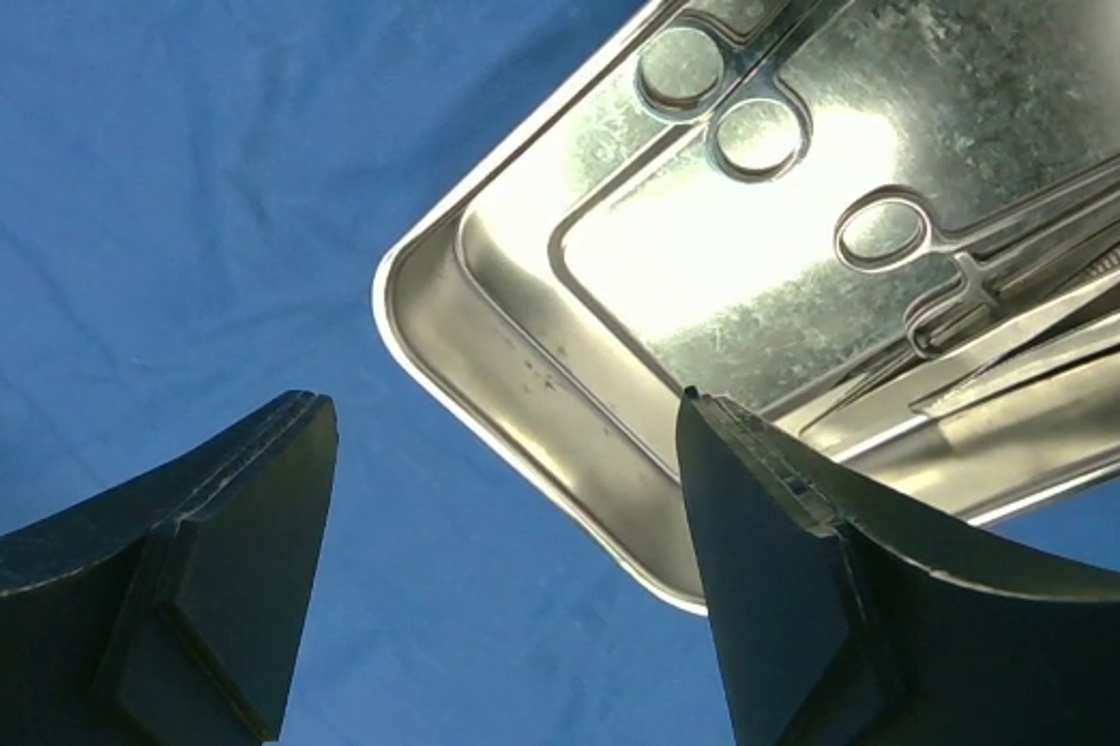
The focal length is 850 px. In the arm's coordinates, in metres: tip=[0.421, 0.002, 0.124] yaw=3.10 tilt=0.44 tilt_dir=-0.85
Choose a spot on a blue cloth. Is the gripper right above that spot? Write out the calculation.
Blue cloth: at (170, 43)
Where the gripper would land: (616, 163)
Gap right in the picture ≈ -0.143 m
Gap up in the picture ≈ 0.021 m
Picture right, in the arm's axes = (cos(yaw), sin(yaw)) = (cos(3.10), sin(3.10)) = (-0.999, 0.042)
Picture up, in the arm's axes = (-sin(yaw), cos(yaw)) = (-0.042, -0.999)
Move = gap right · picture right + gap up · picture up = -0.143 · (-0.999, 0.042) + 0.021 · (-0.042, -0.999) = (0.142, -0.027) m
Goal = tip + move = (0.421, 0.002) + (0.142, -0.027) = (0.563, -0.025) m
Distance to move = √(0.142² + (-0.027)²) = 0.145 m
Lined up (within 0.02 m)? 0.145 ≥ 0.02, so no
